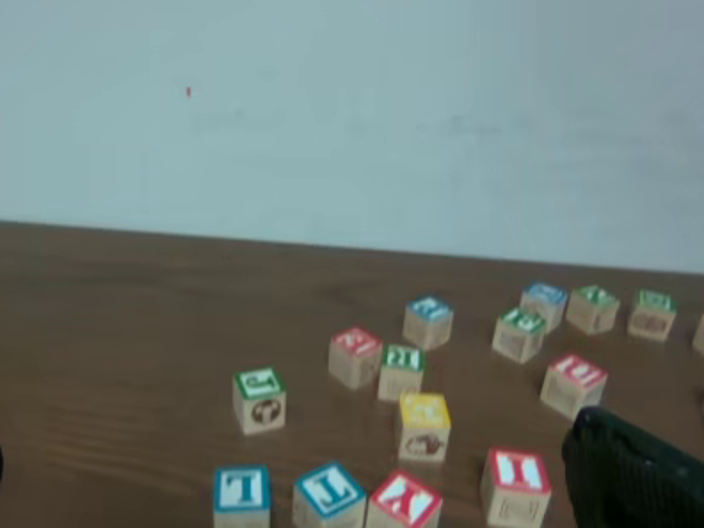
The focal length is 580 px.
Is the TCP nearer the yellow block at (422, 406) or the cube at (240, 479)? Format: JSON -> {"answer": "cube"}
